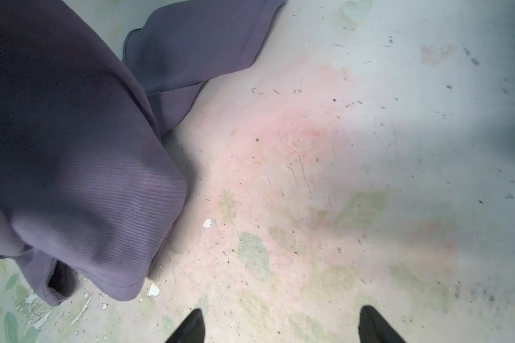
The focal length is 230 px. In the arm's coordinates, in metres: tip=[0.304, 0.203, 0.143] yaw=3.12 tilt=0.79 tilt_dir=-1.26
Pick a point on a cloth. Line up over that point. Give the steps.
Cloth: at (79, 219)
Going straight down, the gripper lands at: (318, 282)
Offset right in the image ≈ -0.183 m
Offset up in the image ≈ 0.051 m
Image right, in the arm's axes = (cos(yaw), sin(yaw)) = (cos(3.12), sin(3.12)) = (-1.000, 0.022)
Image up, in the arm's axes = (-sin(yaw), cos(yaw)) = (-0.022, -1.000)
Move = offset right × image right + offset up × image up = -0.183 × (-1.000, 0.022) + 0.051 × (-0.022, -1.000) = (0.182, -0.055) m
New position = tip + move = (0.304, 0.203) + (0.182, -0.055) = (0.486, 0.148) m
Distance to move = √(0.182² + (-0.055)²) = 0.190 m
Lined up to begin with (within 0.02 m)? 0.190 ≥ 0.02, so no
